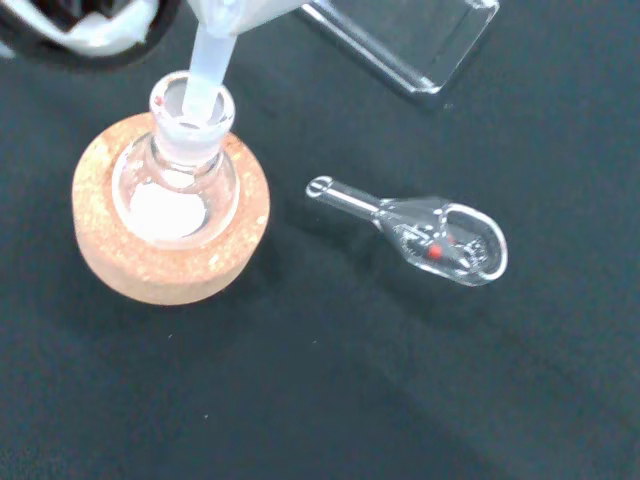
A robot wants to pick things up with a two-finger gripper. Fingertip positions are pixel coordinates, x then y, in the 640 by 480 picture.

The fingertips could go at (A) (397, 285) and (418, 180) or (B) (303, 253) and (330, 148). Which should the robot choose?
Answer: A

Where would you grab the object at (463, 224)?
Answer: [[416, 289], [422, 186]]

